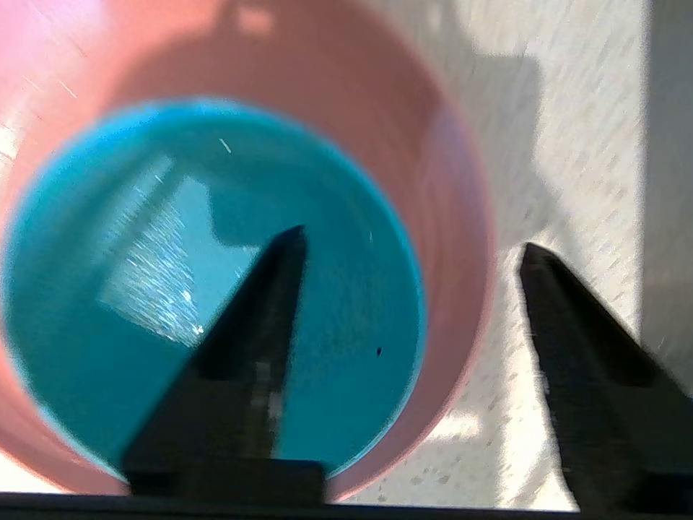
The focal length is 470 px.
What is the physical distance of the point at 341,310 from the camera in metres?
0.17

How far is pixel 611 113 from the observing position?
0.17 meters

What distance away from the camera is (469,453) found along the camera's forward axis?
0.645 feet

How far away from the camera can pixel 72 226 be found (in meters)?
0.15

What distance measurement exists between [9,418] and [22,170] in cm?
8.5

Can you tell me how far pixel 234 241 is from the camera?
0.17 m

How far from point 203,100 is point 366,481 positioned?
144 millimetres

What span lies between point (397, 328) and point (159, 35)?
0.412ft

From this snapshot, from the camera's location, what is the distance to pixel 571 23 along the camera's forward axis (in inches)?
6.29

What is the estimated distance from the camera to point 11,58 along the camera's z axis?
0.15 meters

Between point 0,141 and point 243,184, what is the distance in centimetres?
7.8

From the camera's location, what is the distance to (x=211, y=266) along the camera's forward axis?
0.557 ft

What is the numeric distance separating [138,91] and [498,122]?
12.4cm

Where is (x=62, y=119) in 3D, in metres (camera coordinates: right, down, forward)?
(-0.094, -0.046, 0.159)

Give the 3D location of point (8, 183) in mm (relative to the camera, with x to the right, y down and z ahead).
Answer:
(-112, -25, 160)

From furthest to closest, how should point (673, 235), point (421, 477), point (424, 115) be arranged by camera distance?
point (673, 235) → point (421, 477) → point (424, 115)

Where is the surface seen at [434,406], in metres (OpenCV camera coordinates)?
(0.032, 0.053, 0.165)

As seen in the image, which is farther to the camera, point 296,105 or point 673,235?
point 673,235

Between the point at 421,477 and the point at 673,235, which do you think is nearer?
the point at 421,477

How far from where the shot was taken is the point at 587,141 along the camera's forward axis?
0.17 metres

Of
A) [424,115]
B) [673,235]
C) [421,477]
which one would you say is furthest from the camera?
[673,235]

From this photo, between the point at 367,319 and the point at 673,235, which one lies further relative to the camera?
the point at 673,235
